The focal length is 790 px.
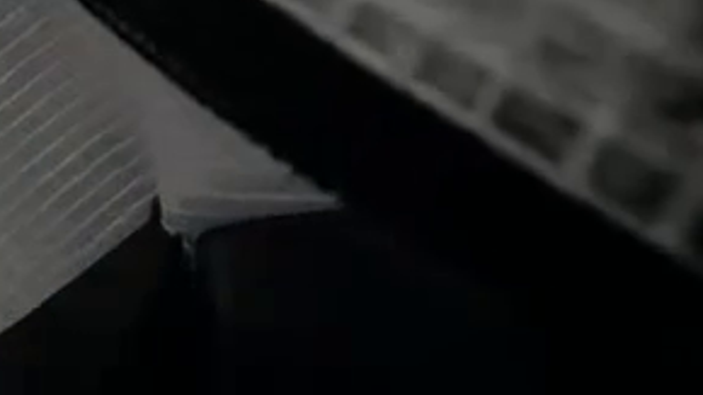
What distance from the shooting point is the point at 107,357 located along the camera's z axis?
65 mm

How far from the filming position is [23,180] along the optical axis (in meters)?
0.145

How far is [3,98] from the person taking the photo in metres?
0.146

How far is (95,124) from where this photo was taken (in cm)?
14.3

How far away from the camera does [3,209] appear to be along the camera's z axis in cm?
14.6

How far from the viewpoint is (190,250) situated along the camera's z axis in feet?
0.296

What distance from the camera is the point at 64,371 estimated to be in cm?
6.2

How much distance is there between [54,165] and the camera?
0.474 ft
